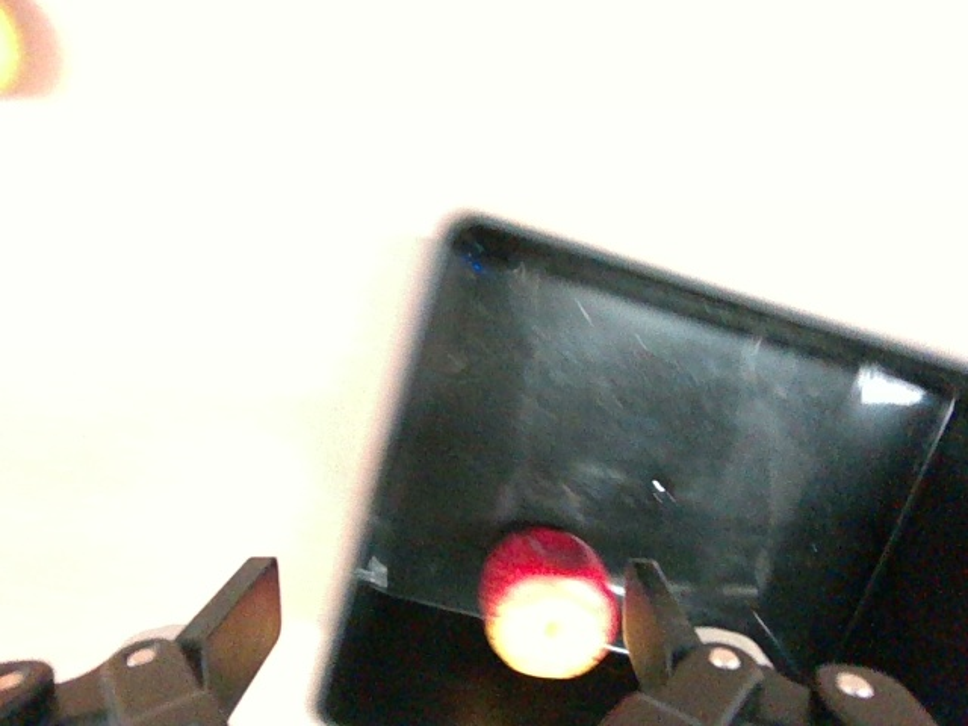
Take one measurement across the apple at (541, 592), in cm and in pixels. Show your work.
Physical size: about 7.8 cm
Endpoints: (516, 532), (576, 676)
Apparent size = sqrt((576 - 516)^2 + (676 - 532)^2) = 156 px
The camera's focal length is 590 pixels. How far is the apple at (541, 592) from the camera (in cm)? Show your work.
Distance = focal length * physical size / apparent size = 590 * 7.8 / 156 = 29.5 cm
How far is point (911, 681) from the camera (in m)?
0.329
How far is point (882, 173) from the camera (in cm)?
31.2
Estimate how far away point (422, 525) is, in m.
0.349
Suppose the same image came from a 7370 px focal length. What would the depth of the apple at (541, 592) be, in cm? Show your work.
Distance = focal length * physical size / apparent size = 7370 * 7.8 / 156 = 368.5 cm
